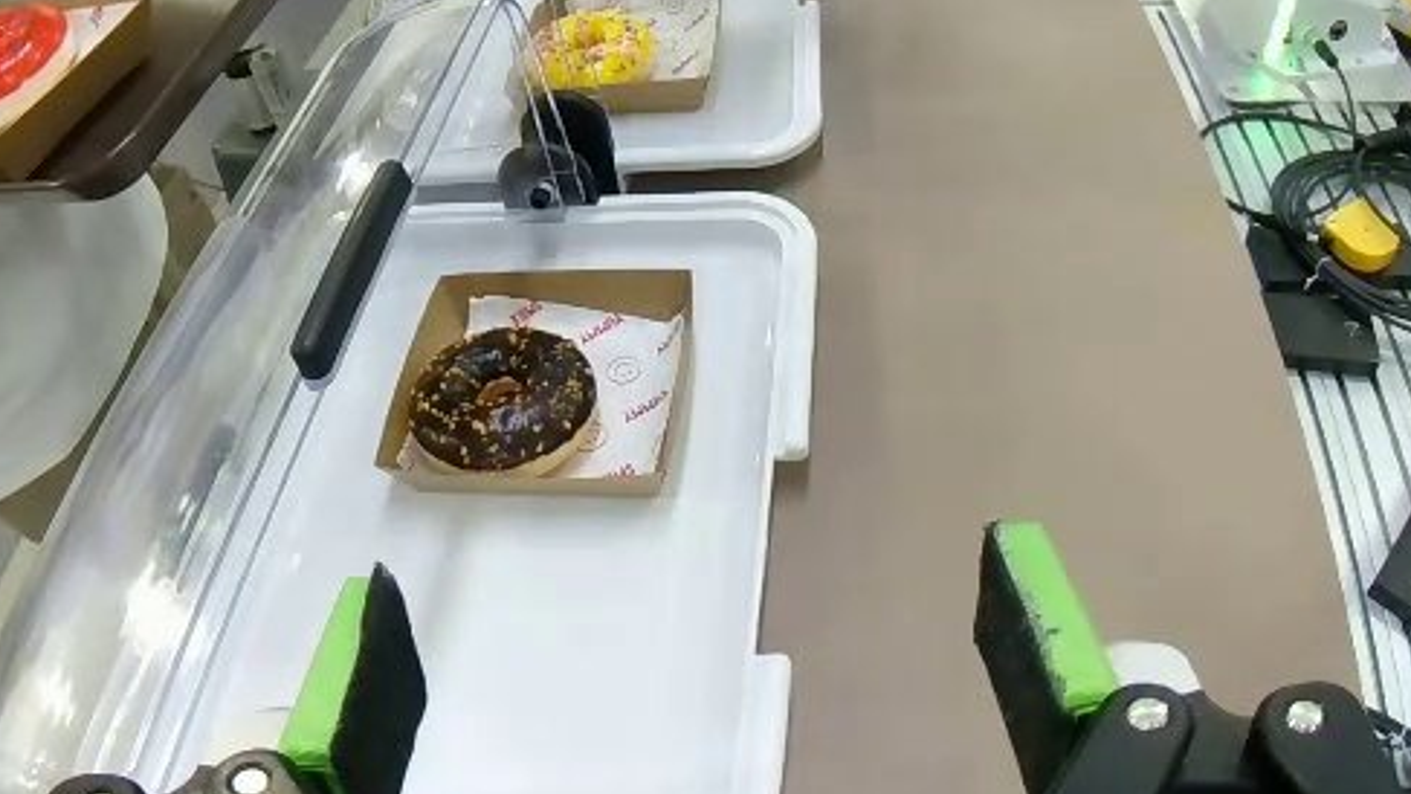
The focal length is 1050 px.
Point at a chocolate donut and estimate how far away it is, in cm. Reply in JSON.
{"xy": [502, 404], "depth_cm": 50.6}
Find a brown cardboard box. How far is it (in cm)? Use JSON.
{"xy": [633, 294], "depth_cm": 55.7}
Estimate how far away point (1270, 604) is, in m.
0.379
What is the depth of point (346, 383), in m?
0.569
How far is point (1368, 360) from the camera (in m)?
0.594
